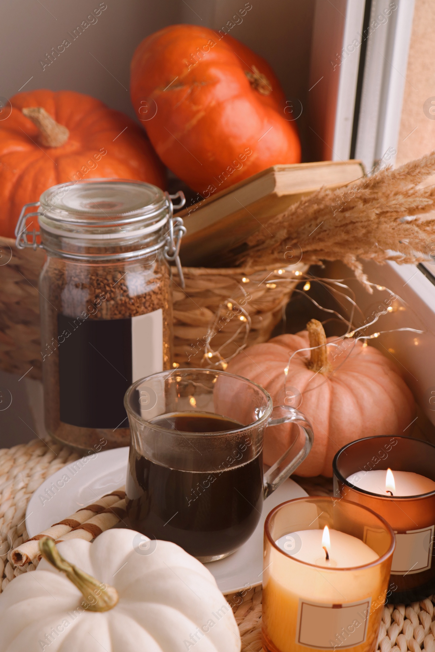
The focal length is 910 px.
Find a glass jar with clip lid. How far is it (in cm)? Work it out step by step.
Position in the image: (102, 300)
Opposite edges: (88, 450), (111, 181)
Apparent span = sqrt((111 - 88)^2 + (450 - 181)^2) = 270 px
True span: about 18.9 cm
Distance from the camera = focal length * true span / apparent span = 910 * 18.9 / 270 = 63.7 cm
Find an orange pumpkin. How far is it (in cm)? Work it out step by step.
Position in the image: (327, 392)
Opposite edges: (231, 361), (411, 420)
Apparent span = sqrt((411 - 231)^2 + (420 - 361)^2) = 189 px
True span: about 12.9 cm
Distance from the camera = focal length * true span / apparent span = 910 * 12.9 / 189 = 62.1 cm
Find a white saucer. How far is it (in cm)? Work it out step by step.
Position in the image: (113, 478)
Opposite edges: (43, 484), (262, 546)
Apparent span = sqrt((262 - 43)^2 + (546 - 484)^2) = 228 px
True span: about 14.5 cm
Distance from the camera = focal length * true span / apparent span = 910 * 14.5 / 228 = 57.9 cm
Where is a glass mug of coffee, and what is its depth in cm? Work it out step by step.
Position in the image: (203, 458)
Opposite edges: (188, 551), (218, 372)
Apparent span = sqrt((218 - 188)^2 + (551 - 372)^2) = 181 px
True span: about 10.6 cm
Distance from the camera = focal length * true span / apparent span = 910 * 10.6 / 181 = 53.3 cm
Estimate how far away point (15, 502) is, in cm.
59.2
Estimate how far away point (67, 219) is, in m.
0.611
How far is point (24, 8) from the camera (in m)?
0.863
